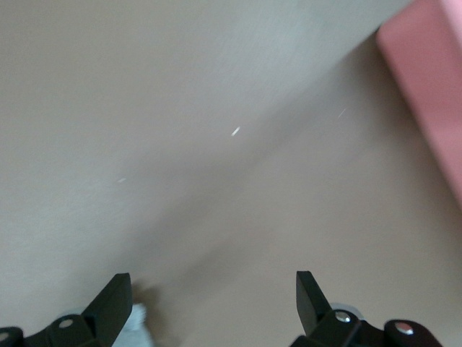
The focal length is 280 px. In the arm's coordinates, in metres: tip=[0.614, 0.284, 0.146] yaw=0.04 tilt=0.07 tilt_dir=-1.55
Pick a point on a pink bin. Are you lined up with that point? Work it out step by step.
Pink bin: pixel (419, 41)
Going straight down, the gripper lands at: (221, 205)
Error right in the picture ≈ 0.161 m
Error up in the picture ≈ 0.151 m
Picture right, in the arm's axes = (cos(yaw), sin(yaw)) = (cos(0.04), sin(0.04)) = (0.999, 0.040)
Picture up, in the arm's axes = (-sin(yaw), cos(yaw)) = (-0.040, 0.999)
Move = error right × picture right + error up × picture up = 0.161 × (0.999, 0.040) + 0.151 × (-0.040, 0.999) = (0.155, 0.157) m
New position = tip + move = (0.614, 0.284) + (0.155, 0.157) = (0.769, 0.441) m
Distance to move = √(0.155² + 0.157²) = 0.221 m
Lined up (within 0.02 m)? 0.221 ≥ 0.02, so no
